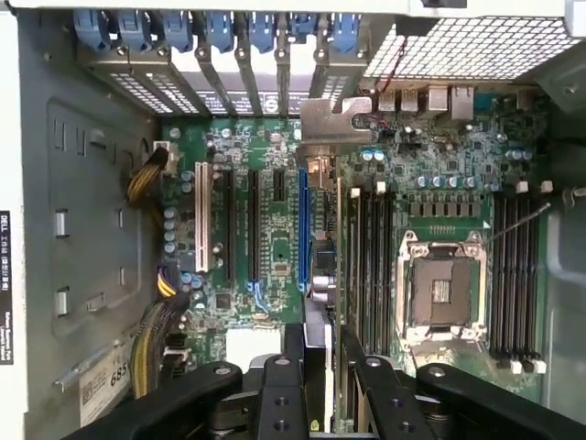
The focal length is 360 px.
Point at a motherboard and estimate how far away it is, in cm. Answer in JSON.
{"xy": [434, 187], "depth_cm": 29.8}
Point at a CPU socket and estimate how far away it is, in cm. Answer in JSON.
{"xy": [440, 279], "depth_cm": 29.8}
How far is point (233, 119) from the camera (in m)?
0.29
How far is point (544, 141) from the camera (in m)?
0.30
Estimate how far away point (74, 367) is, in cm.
18.4
